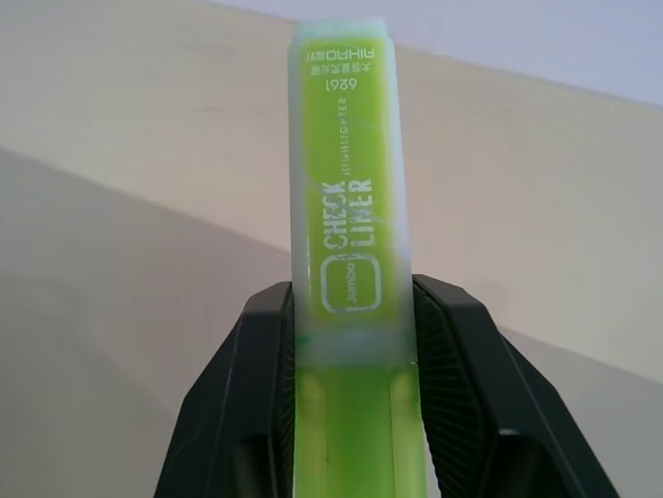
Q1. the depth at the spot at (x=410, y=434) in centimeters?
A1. 8.4 cm

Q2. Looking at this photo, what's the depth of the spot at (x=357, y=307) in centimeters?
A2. 8.7 cm

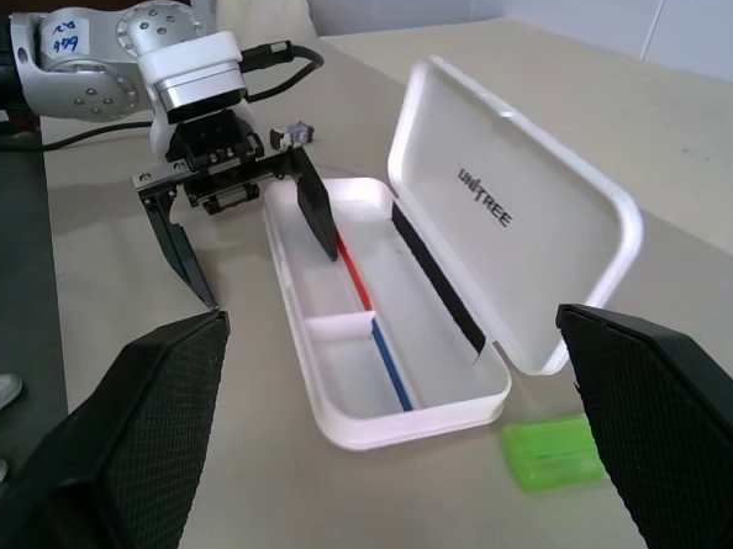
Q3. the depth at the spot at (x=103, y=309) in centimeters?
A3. 27.4 cm

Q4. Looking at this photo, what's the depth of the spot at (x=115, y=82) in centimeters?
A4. 27.4 cm

